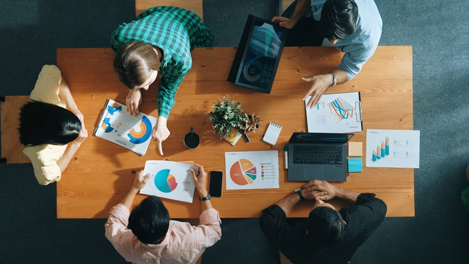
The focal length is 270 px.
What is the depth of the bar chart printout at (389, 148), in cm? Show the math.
Edge pixels: (366, 148), (419, 148)
Physical span ≈ 30.4 cm
Apparent span = 419 - 366 = 53 px
Depth = focal length * physical span / apparent span = 270 * 30.4 / 53 = 154.9 cm
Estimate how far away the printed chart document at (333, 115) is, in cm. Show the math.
Edge pixels: (305, 112), (362, 112)
Physical span ≈ 32.0 cm
Apparent span = 362 - 305 = 57 px
Depth = focal length * physical span / apparent span = 270 * 32.0 / 57 = 151.6 cm
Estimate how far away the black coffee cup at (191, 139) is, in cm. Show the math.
Edge pixels: (191, 127), (191, 149)
Physical span ≈ 12.5 cm
Apparent span = 149 - 127 = 22 px
Depth = focal length * physical span / apparent span = 270 * 12.5 / 22 = 153.4 cm
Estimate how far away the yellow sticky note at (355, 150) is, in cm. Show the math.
Edge pixels: (347, 149), (362, 149)
Physical span ≈ 8.2 cm
Apparent span = 362 - 347 = 15 px
Depth = focal length * physical span / apparent span = 270 * 8.2 / 15 = 147.6 cm
